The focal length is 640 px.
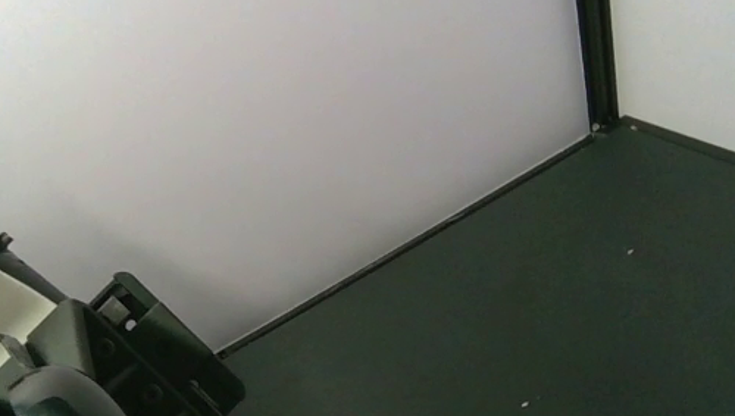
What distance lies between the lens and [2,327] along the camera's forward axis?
0.203 meters

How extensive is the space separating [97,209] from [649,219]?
24.26 inches

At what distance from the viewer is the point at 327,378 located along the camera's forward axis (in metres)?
0.687

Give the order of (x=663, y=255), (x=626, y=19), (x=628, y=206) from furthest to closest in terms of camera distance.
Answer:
(x=626, y=19) → (x=628, y=206) → (x=663, y=255)

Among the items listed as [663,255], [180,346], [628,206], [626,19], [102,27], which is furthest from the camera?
[626,19]

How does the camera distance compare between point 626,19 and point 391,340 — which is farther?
point 626,19

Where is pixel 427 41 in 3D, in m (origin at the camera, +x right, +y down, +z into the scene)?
(0.069, -0.201, 0.798)

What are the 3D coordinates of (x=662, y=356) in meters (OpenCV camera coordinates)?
(0.263, 0.135, 0.606)

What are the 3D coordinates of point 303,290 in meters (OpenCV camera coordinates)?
(-0.089, 0.113, 0.865)

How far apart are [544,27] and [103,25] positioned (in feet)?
1.830

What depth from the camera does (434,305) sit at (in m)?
0.738

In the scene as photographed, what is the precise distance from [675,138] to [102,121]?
69.8 cm

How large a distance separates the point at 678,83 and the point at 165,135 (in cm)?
63.1

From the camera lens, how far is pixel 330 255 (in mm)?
861

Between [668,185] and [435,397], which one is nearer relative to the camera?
[435,397]

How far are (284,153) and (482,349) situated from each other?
0.319 metres

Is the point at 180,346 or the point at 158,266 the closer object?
the point at 180,346

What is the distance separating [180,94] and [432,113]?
0.332 m

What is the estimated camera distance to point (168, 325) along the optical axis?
209 millimetres

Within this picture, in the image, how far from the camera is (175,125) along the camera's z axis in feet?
2.252

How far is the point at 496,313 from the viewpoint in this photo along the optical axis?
27.63 inches

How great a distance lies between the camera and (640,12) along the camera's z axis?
845mm

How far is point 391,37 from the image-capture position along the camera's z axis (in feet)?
2.532
